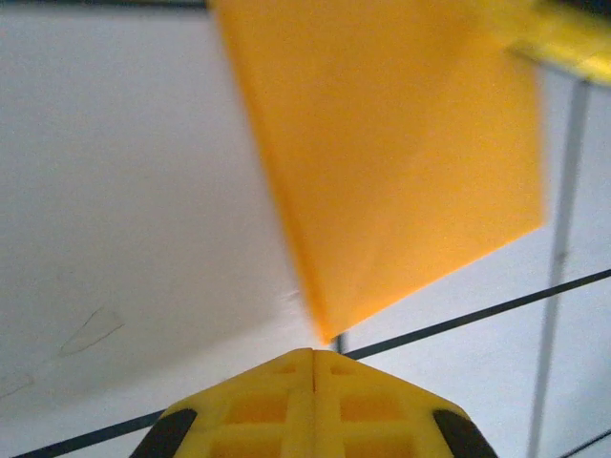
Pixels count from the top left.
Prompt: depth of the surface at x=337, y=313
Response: The depth of the surface at x=337, y=313 is 12 cm.

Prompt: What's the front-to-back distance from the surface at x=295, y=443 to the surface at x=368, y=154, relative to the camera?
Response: With the surface at x=295, y=443 set to zero depth, the surface at x=368, y=154 sits at 5 cm.

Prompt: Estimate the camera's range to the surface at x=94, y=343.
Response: From the lens, the surface at x=94, y=343 is about 9 cm away.

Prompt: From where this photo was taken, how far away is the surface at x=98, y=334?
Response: As far as I can tell, the surface at x=98, y=334 is 9 cm from the camera.

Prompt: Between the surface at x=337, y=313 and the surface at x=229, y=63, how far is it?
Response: In the real scene, the surface at x=229, y=63 and the surface at x=337, y=313 are separated by 8 cm, point to point.

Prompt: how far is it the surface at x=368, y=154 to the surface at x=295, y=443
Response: The real-world distance between the surface at x=368, y=154 and the surface at x=295, y=443 is approximately 8 cm.

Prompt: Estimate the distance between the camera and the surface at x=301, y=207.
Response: The z-distance from the camera to the surface at x=301, y=207 is 10 cm.

